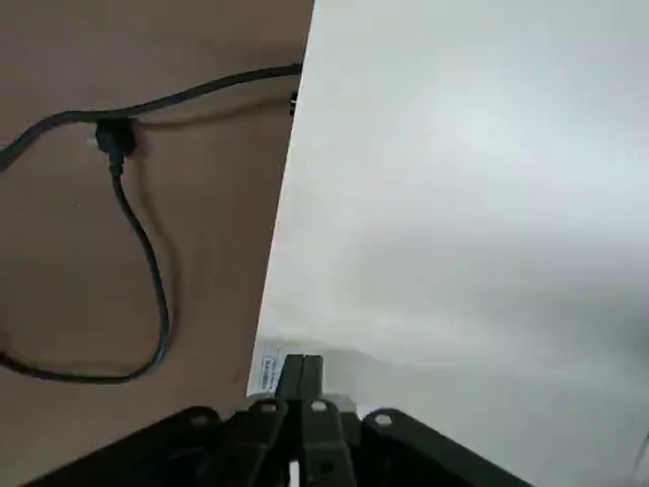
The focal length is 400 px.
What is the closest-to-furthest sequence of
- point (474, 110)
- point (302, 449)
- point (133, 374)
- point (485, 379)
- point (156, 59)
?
point (302, 449), point (474, 110), point (485, 379), point (156, 59), point (133, 374)

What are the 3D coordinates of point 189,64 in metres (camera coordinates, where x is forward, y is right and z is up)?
(0.348, -0.122, 0.164)

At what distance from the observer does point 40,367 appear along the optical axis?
0.410 m

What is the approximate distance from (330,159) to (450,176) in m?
0.048

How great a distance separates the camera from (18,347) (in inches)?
15.98

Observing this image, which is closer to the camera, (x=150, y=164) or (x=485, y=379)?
(x=485, y=379)

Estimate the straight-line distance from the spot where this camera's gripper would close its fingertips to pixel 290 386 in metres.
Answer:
0.031

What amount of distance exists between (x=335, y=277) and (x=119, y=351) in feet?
1.108

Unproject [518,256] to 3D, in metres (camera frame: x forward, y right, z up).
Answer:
(0.161, 0.079, -0.003)

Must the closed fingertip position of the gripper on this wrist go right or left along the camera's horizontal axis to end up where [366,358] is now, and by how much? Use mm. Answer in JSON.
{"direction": "right", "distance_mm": 26}

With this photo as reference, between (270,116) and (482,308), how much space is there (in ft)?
0.868

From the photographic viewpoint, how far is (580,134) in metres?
0.151

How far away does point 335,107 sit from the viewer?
148 millimetres

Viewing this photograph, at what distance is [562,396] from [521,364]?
26mm

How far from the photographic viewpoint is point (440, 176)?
0.504 ft

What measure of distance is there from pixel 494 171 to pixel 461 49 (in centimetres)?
4.7

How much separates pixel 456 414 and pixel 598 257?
0.091m

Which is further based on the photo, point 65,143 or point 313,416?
point 65,143

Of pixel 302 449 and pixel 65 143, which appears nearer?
pixel 302 449

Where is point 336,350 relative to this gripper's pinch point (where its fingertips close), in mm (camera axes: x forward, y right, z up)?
(12, 12, 7)

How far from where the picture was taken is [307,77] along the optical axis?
14.6 cm

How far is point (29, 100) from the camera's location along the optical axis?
35.8 centimetres

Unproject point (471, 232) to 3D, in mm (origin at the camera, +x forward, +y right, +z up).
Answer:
(159, 58, 7)

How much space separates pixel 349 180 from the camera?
153mm

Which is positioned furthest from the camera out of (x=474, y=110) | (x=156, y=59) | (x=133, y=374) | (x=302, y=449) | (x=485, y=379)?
(x=133, y=374)

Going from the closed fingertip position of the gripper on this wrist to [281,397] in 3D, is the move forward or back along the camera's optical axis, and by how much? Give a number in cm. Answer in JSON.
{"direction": "back", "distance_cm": 3.8}

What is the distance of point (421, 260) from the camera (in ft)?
0.527
